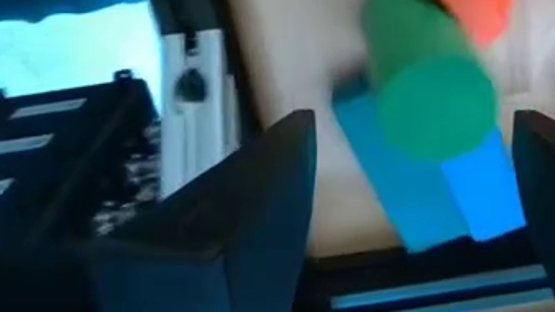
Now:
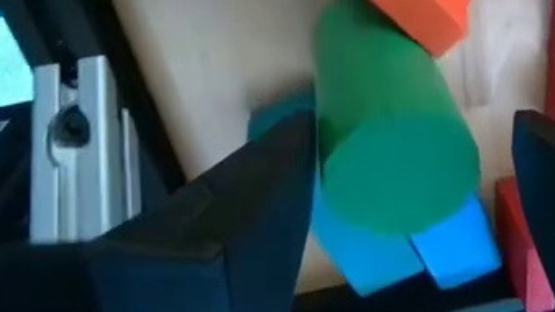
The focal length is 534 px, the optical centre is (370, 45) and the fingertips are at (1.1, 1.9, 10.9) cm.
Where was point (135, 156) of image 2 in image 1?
[236, 114]
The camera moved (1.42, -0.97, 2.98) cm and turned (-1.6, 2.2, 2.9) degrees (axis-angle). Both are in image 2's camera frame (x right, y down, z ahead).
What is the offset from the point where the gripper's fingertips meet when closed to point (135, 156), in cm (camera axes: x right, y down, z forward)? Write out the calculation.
In image 1: (236, 114)
Lens distortion: small
With the camera's turn undone = (236, 114) rotated by (1.6, -2.2, -2.9) degrees = (218, 107)
Disparity in x = 218 - 135 = 83 px
Pixels from centre = 218 - 370 = -152 px
Depth = (focal length · move right - pixels from centre · move ahead) / disparity = (534 · 1.42 - (-152) · 2.98) / 83 = (758.28 - (-452.96)) / 83 = 1211.24 / 83 = 14.6 cm
Right of the camera = (x - centre x) · depth / focal length = (135 - 370) · 14.6 / 534 = -6.4 cm
Down from the camera = (y - centre y) · depth / focal length = (156 - 45) · 14.6 / 534 = 3.0 cm
From the fingertips = (right, down, depth) - fingertips = (-6.4, 3.0, 14.6) - (1.1, 1.9, 10.9) = (-7.5, 1.1, 3.7) cm
Would closing now pinch that exact spot? no
